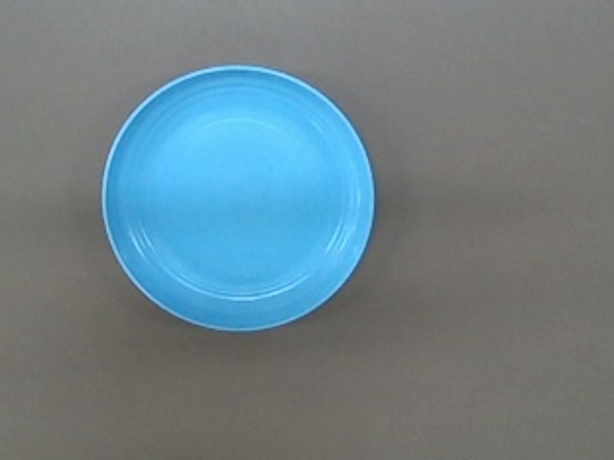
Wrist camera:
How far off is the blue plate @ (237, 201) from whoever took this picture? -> 0.571 m
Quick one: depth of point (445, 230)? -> 0.590 m
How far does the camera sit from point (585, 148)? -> 0.581 m
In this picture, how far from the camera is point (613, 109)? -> 0.575 m
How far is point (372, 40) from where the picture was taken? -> 0.553 m
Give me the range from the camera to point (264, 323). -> 0.576 m
